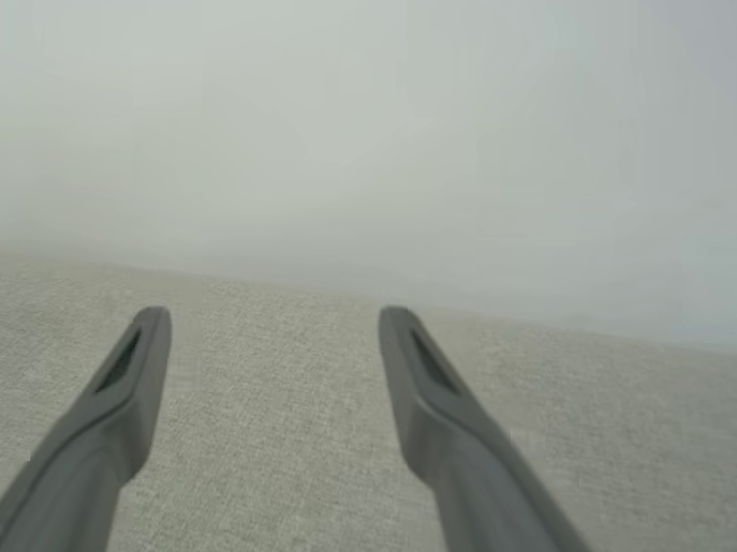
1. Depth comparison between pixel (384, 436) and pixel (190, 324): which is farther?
Pixel (190, 324)
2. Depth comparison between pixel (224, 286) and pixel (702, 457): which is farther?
Pixel (224, 286)
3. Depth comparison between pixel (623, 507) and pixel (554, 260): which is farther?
Pixel (554, 260)
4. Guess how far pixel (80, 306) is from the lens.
34.6 cm
